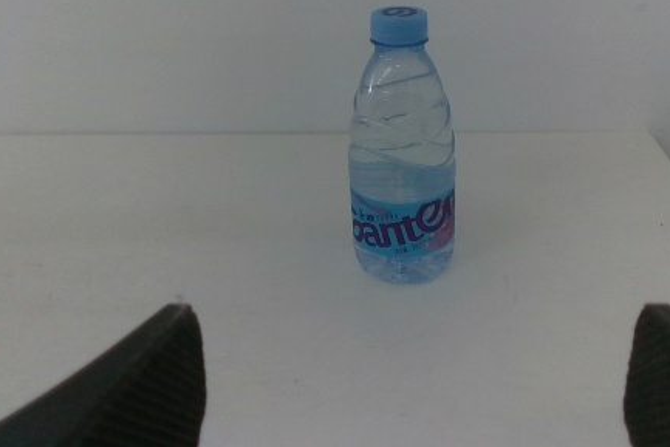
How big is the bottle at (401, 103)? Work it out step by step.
Actual size ≈ 16.6 cm
Edges: (401, 6), (401, 282)
Size in the image = 282 - 6 = 276 px
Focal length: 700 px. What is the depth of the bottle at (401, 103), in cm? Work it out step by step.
Distance from the camera = focal length * actual size / size in the image = 700 * 16.6 / 276 = 42.1 cm
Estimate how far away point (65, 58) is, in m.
0.636
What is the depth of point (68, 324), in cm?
41.2
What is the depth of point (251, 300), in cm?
43.1
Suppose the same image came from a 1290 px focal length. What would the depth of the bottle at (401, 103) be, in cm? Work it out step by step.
Distance from the camera = focal length * actual size / size in the image = 1290 * 16.6 / 276 = 77.6 cm
